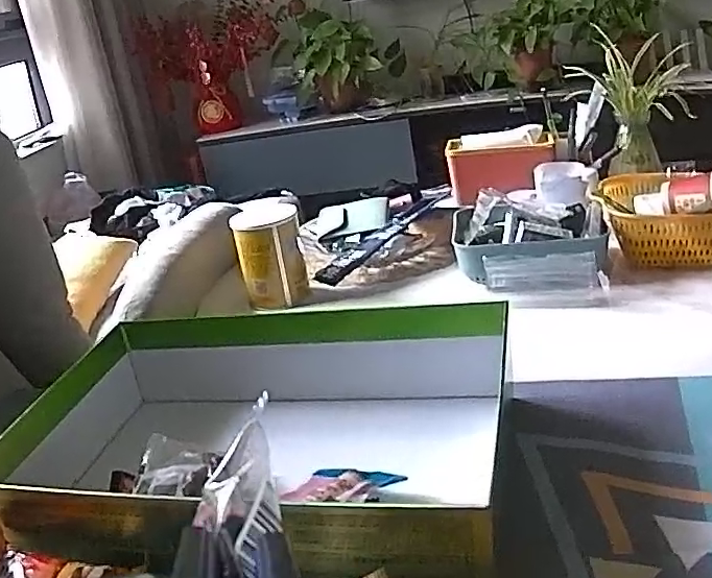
The green box @ column 120, row 500 or the point at column 404, row 166, which one's closer? -> the green box @ column 120, row 500
The point at column 346, row 90 or the point at column 58, row 562, which one's closer? -> the point at column 58, row 562
The point at column 447, row 82 or the point at column 689, row 238, which one's closer? -> the point at column 689, row 238
The point at column 643, row 262 or the point at column 343, row 347, which one's closer? -> the point at column 343, row 347
